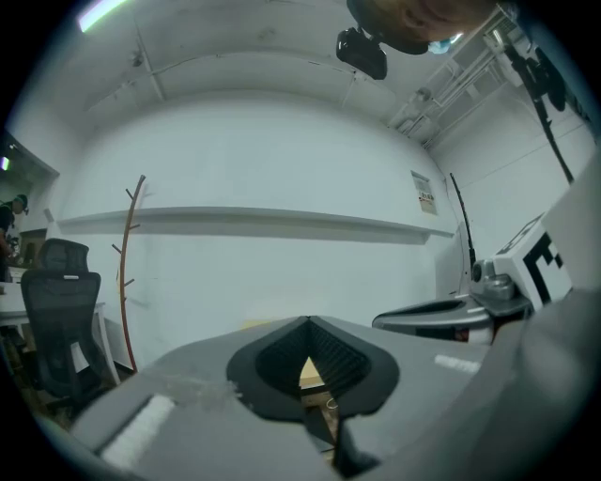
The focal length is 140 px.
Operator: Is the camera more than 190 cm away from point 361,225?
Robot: no
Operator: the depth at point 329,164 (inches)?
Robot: 41.2 in
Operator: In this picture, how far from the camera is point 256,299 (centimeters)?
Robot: 87.8 cm
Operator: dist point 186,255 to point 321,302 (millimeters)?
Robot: 1012 mm
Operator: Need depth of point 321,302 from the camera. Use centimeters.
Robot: 97.5 cm
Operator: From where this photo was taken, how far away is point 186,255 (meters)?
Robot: 0.813 m
